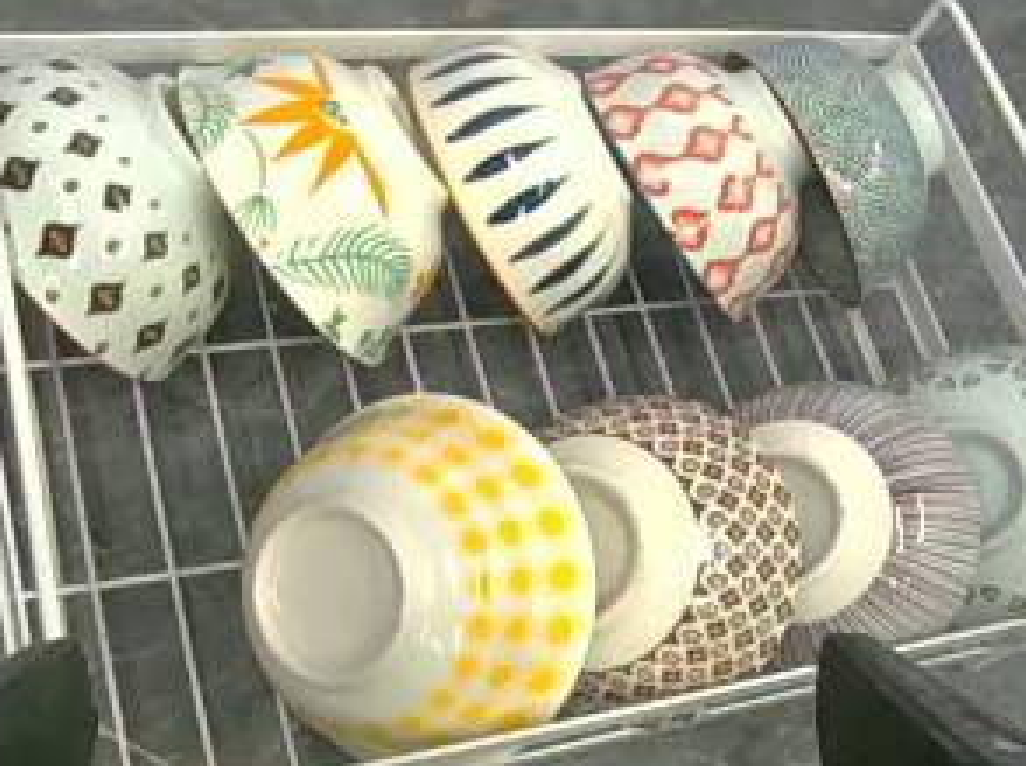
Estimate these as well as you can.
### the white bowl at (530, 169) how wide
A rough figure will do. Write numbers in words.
fifty-seven millimetres

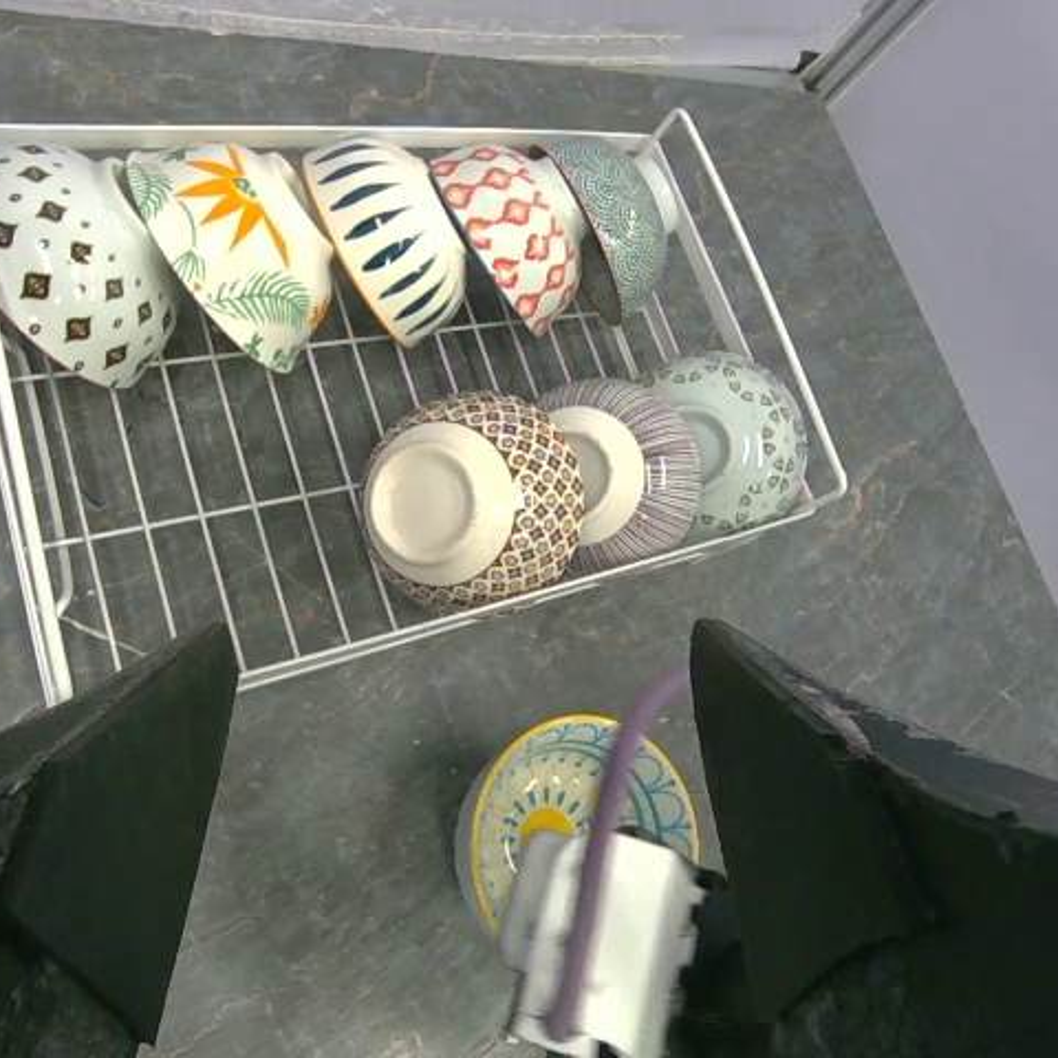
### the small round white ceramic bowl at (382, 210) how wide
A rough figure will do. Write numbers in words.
fifty-eight millimetres

